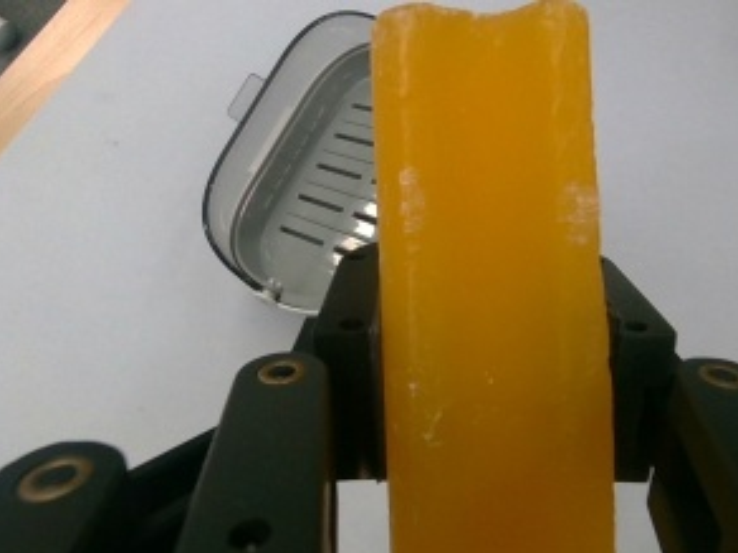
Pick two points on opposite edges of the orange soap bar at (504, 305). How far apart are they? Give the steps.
Real size ≈ 3.3 cm
Edges: (379, 311), (603, 301)
Size in the image = √((603 - 379)² + (311 - 301)²) = 224 px
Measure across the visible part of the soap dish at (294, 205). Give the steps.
Real size ≈ 10.4 cm
Edges: (289, 46), (289, 309)
Size in the image = 309 - 46 = 263 px
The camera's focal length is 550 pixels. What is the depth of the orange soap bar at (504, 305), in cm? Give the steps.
Distance from the camera = focal length · real size / size in the image = 550 · 3.3 / 224 = 8.1 cm
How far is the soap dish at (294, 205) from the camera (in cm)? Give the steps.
Distance from the camera = focal length · real size / size in the image = 550 · 10.4 / 263 = 21.7 cm
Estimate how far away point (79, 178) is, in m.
0.290
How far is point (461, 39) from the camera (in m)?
0.081
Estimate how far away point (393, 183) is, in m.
0.080
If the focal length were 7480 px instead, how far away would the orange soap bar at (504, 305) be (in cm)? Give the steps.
Distance from the camera = focal length · real size / size in the image = 7480 · 3.3 / 224 = 110.2 cm
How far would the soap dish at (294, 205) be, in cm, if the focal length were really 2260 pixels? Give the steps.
Distance from the camera = focal length · real size / size in the image = 2260 · 10.4 / 263 = 89.4 cm
